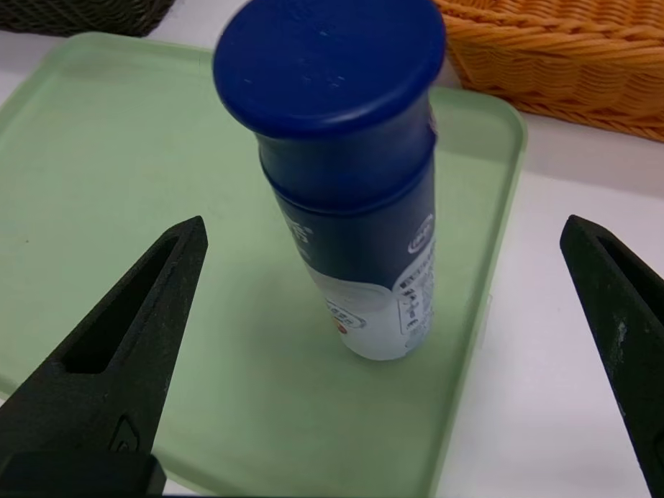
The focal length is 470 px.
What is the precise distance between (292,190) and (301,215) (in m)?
0.01

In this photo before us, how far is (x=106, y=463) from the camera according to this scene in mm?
57

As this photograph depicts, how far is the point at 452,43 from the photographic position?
10.04 inches

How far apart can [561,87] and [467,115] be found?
5.8 centimetres

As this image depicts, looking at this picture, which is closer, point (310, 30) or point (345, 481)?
point (310, 30)

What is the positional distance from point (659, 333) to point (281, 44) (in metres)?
0.09

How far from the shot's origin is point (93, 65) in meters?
0.39

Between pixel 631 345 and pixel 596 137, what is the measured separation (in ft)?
0.79

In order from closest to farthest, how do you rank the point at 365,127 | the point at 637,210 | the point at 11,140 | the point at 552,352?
the point at 365,127 → the point at 552,352 → the point at 637,210 → the point at 11,140

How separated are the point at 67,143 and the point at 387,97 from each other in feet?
1.12

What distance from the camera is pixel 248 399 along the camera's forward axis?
0.787ft

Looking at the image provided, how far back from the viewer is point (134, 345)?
0.08 metres

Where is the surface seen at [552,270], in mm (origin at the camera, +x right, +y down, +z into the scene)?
(118, 12, 248)

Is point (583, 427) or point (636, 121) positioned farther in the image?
point (636, 121)

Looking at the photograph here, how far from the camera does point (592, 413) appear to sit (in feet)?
0.70

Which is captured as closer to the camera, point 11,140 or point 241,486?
point 241,486

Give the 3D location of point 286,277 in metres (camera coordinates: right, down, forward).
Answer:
(-0.026, 0.016, 0.269)

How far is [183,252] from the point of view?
10.4cm

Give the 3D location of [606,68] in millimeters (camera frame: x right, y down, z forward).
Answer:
(135, -88, 224)

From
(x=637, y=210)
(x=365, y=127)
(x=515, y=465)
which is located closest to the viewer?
(x=365, y=127)

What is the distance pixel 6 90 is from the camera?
397 mm

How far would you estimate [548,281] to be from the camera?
0.806ft
